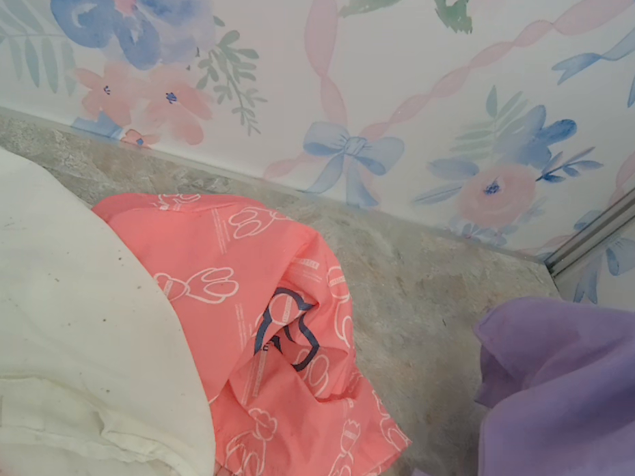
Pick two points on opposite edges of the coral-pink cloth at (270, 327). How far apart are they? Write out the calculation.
Physical size ≈ 13.1 cm
Edges: (195, 362), (348, 291)
Size in pixels = √((348 - 195)² + (362 - 291)²) = 169 px
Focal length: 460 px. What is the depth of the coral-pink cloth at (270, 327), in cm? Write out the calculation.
Distance = focal length · physical size / size in pixels = 460 · 13.1 / 169 = 35.7 cm
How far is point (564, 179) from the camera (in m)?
0.734
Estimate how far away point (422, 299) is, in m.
0.628
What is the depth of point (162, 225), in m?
0.380
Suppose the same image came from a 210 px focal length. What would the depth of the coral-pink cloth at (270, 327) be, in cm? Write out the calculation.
Distance = focal length · physical size / size in pixels = 210 · 13.1 / 169 = 16.3 cm
